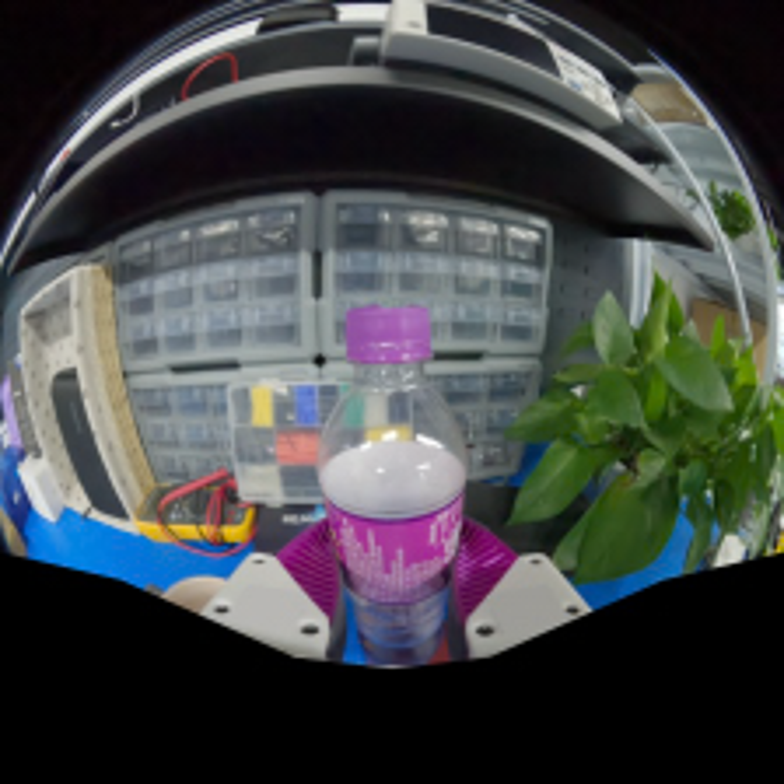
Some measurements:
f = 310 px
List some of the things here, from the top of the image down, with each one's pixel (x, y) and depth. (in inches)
1. clear plastic organizer box: [481, 274], 12.8 in
2. clear plastic organizer box: [215, 285], 10.9 in
3. clear plastic organizer box: [484, 397], 15.1 in
4. clear plastic organizer box: [183, 421], 12.8 in
5. clear plastic organizer box: [278, 425], 11.6 in
6. yellow multimeter: [187, 516], 10.9 in

